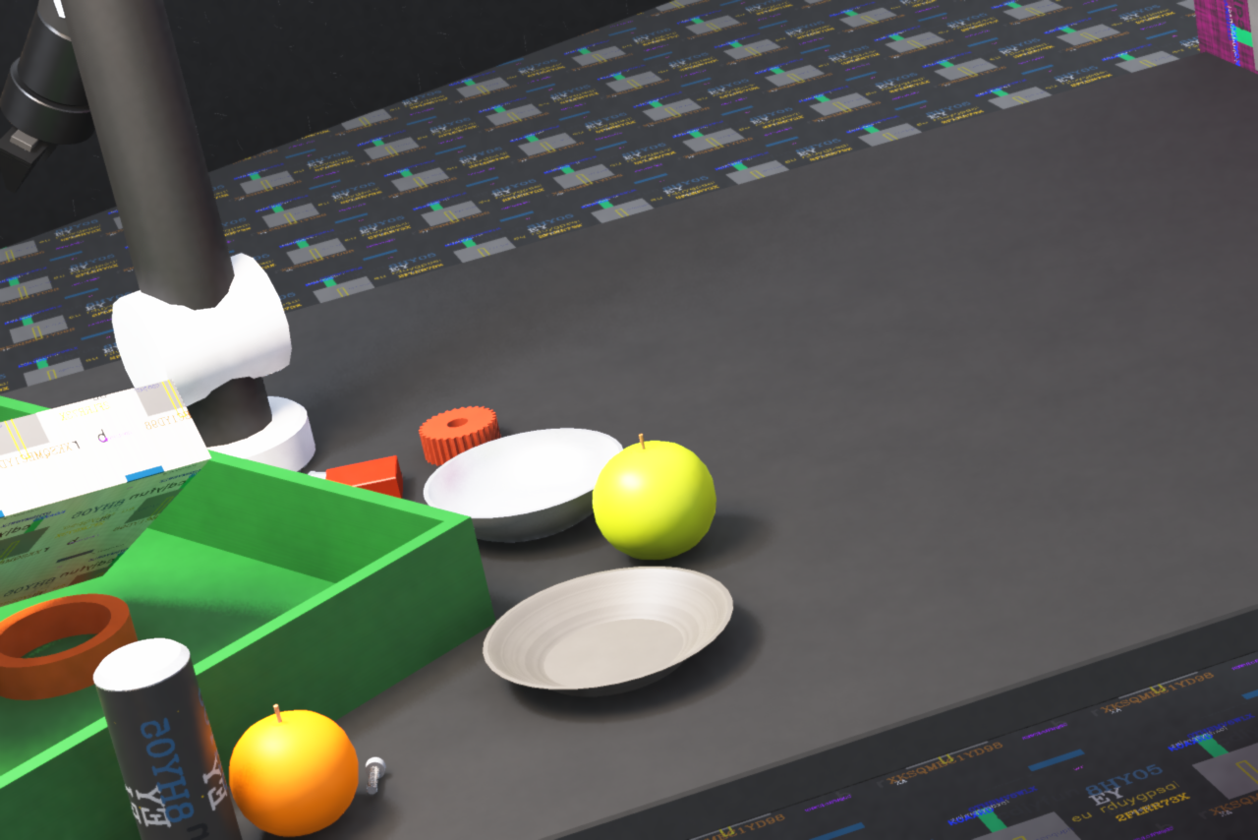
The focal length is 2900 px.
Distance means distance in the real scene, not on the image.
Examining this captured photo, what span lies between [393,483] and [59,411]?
0.333 metres

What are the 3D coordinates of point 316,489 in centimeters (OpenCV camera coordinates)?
(-20.4, 4.5, 190.1)

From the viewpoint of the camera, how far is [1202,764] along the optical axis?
2.833 m

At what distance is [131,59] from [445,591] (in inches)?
18.46

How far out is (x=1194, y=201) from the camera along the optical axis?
7.517ft

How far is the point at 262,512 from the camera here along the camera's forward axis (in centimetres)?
196.2

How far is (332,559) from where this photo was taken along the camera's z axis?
192.2 cm

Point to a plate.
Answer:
[608, 630]

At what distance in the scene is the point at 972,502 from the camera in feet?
6.118

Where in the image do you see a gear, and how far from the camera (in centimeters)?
(457, 433), 208.5 centimeters

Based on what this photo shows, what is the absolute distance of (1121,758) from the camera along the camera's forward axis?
9.423ft

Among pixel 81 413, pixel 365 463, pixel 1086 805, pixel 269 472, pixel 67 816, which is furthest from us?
pixel 1086 805

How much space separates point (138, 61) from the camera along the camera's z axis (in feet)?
6.586

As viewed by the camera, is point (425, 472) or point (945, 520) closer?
point (945, 520)

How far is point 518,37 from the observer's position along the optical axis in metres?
5.742

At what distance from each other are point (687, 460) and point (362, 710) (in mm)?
265

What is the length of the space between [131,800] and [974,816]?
1390 millimetres

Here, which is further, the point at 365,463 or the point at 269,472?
the point at 365,463

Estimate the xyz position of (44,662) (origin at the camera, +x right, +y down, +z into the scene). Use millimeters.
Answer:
(-372, 154, 1849)
